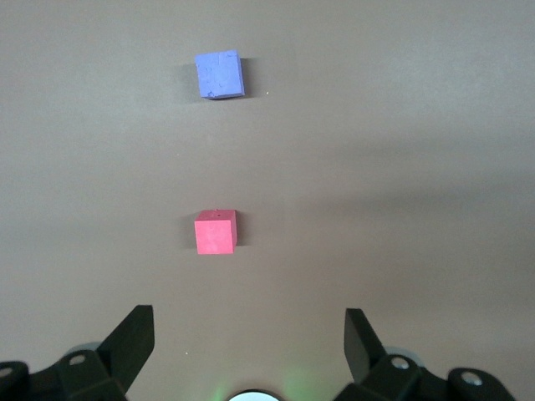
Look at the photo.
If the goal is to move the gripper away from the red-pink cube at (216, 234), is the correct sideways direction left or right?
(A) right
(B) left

A

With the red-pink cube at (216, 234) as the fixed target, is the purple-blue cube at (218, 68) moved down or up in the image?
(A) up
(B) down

B

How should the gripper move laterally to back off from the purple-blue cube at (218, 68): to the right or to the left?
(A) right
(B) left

A

